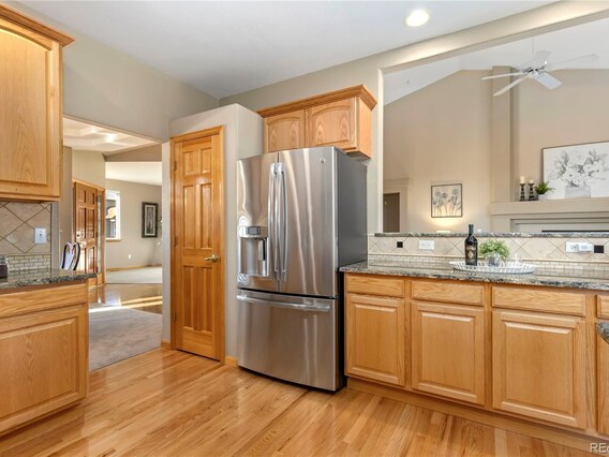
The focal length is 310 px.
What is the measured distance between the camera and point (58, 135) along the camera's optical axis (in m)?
2.13

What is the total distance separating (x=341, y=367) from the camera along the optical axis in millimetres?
2330

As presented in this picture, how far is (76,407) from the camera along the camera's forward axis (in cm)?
209

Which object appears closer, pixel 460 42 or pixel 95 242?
pixel 460 42

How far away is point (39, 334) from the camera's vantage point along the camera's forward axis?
182 cm

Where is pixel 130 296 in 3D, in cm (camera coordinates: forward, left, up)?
(563, 312, -123)

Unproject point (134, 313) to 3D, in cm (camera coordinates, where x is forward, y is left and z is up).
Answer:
(448, 243, -122)

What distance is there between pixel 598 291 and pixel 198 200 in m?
3.05

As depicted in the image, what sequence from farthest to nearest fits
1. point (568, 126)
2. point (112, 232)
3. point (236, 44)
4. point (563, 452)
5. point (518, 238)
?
point (112, 232)
point (568, 126)
point (236, 44)
point (518, 238)
point (563, 452)

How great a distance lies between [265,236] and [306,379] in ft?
3.78

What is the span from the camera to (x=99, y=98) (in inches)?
107

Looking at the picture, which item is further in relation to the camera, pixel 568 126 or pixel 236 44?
pixel 568 126

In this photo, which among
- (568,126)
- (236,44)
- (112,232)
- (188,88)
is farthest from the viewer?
(112,232)

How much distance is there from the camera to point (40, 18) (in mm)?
2403

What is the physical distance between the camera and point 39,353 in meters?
1.82

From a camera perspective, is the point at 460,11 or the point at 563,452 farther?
the point at 460,11

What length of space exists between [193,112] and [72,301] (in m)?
2.43

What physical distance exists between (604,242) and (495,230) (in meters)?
3.52

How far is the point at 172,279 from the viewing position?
3212mm

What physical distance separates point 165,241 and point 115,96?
1424 mm

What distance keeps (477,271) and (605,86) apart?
17.4ft

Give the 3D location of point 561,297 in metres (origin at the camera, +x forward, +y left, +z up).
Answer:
(1.62, -1.41, -0.38)

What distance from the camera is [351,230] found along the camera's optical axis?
2.51 metres
